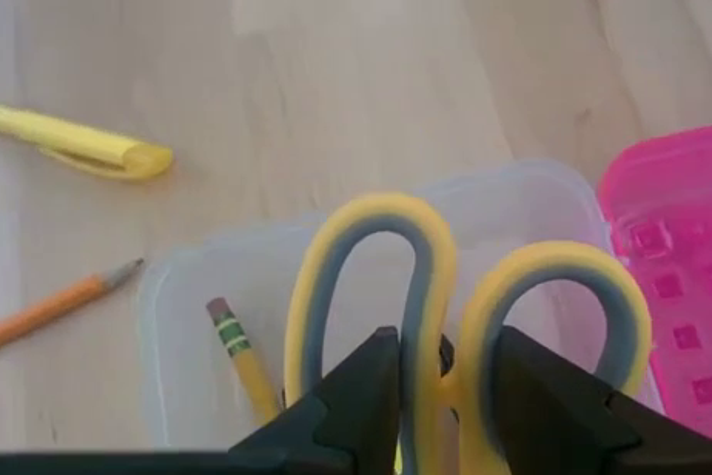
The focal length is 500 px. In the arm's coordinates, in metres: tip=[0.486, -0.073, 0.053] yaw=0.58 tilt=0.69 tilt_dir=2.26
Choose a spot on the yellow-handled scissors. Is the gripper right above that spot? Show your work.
Yellow-handled scissors: pixel (432, 278)
Going straight down, the gripper lands at: (448, 361)
Offset right in the image ≈ -0.003 m
Offset up in the image ≈ 0.015 m
Image right, in the arm's axes = (cos(yaw), sin(yaw)) = (cos(0.58), sin(0.58)) = (0.836, 0.548)
Image up, in the arm's axes = (-sin(yaw), cos(yaw)) = (-0.548, 0.836)
Move = offset right * image right + offset up * image up = -0.003 * (0.836, 0.548) + 0.015 * (-0.548, 0.836) = (-0.011, 0.011) m
Goal = tip + move = (0.486, -0.073) + (-0.011, 0.011) = (0.475, -0.062) m
Length of the move = sqrt((-0.011)^2 + 0.011^2) = 0.016 m
Lined up (within 0.02 m)? 0.016 < 0.02, so yes
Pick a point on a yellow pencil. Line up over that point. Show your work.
Yellow pencil: pixel (244, 358)
Going straight down, the gripper lands at: (448, 361)
Offset right in the image ≈ -0.065 m
Offset up in the image ≈ 0.008 m
Image right, in the arm's axes = (cos(yaw), sin(yaw)) = (cos(0.58), sin(0.58)) = (0.836, 0.548)
Image up, in the arm's axes = (-sin(yaw), cos(yaw)) = (-0.548, 0.836)
Move = offset right * image right + offset up * image up = -0.065 * (0.836, 0.548) + 0.008 * (-0.548, 0.836) = (-0.059, -0.029) m
Goal = tip + move = (0.486, -0.073) + (-0.059, -0.029) = (0.427, -0.102) m
Length of the move = sqrt((-0.059)^2 + (-0.029)^2) = 0.066 m
Lined up before moving (within 0.02 m)? 0.066 >= 0.02, so no
